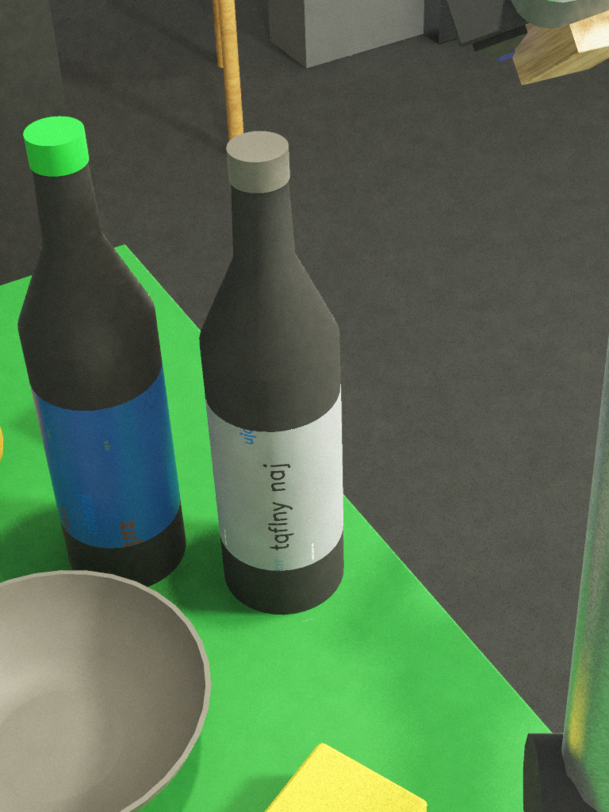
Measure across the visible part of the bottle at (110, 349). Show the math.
Real size ≈ 7.3 cm
Opposite edges: (26, 362), (158, 343)
Size in the image = √((158 − 26)² + (362 − 343)²) = 133 px
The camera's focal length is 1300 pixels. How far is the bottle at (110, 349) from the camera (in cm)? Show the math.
Depth = focal length × real size / size in the image = 1300 × 7.3 / 133 = 71.4 cm
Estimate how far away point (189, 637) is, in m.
0.724
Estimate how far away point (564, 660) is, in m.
1.512
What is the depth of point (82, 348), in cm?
68.8
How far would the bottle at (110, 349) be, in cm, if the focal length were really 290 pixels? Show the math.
Depth = focal length × real size / size in the image = 290 × 7.3 / 133 = 15.9 cm
